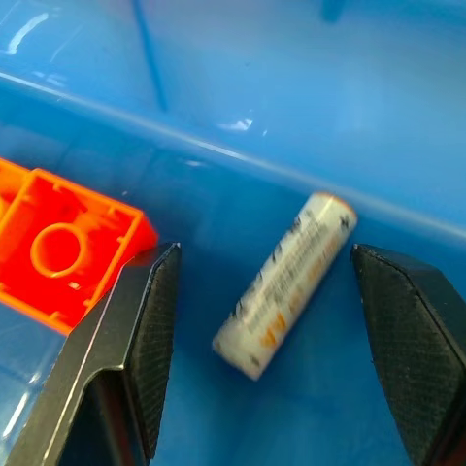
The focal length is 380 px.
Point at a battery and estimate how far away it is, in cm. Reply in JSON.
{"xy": [285, 283], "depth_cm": 9.5}
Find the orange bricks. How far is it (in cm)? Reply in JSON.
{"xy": [29, 234], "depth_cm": 10.3}
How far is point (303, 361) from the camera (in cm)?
9.7
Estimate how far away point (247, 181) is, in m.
0.11
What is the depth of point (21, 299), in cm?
9.7
